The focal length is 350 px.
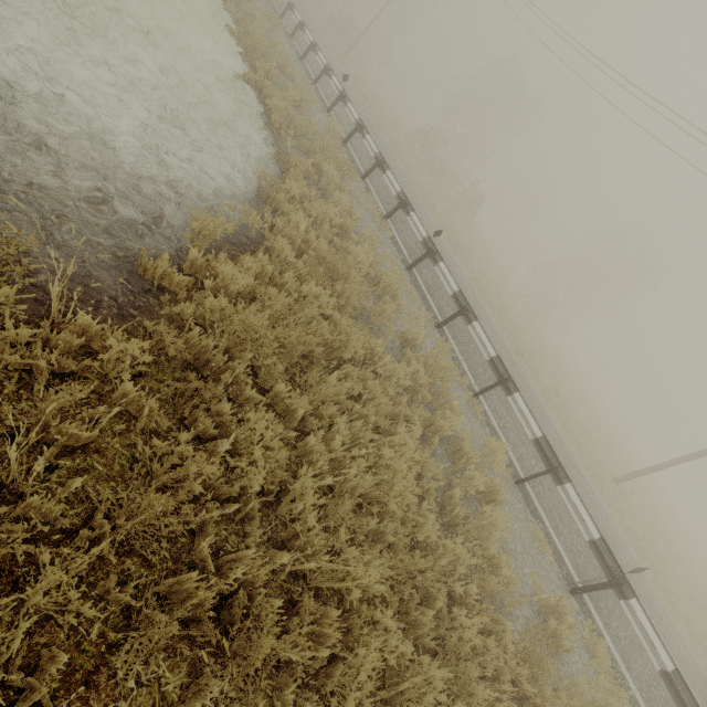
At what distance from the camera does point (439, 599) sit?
3.83 m

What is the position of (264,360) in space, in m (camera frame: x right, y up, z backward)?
(-0.83, -0.07, -3.31)

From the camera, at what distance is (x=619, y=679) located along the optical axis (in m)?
5.90

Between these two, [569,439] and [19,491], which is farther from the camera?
[569,439]

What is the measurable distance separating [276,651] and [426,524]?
2.16 meters

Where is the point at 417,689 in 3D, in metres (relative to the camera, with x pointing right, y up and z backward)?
(0.52, -2.76, -2.90)

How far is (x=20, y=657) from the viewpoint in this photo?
1632 mm

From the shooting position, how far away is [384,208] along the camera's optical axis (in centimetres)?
1150

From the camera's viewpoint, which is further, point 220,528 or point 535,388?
point 535,388

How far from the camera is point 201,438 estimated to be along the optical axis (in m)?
3.04

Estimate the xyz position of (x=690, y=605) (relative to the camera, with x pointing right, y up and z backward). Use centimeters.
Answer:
(1355, -1014, -1420)

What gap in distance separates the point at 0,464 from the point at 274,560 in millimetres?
1846

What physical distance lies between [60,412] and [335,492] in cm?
251

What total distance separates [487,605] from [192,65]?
11.2m

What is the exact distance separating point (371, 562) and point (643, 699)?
6921mm

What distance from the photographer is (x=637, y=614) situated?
6113mm

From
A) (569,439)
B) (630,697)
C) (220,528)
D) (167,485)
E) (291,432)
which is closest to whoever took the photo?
(167,485)

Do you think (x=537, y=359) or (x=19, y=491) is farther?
(x=537, y=359)

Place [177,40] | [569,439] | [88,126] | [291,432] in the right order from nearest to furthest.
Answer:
[291,432] < [88,126] < [177,40] < [569,439]
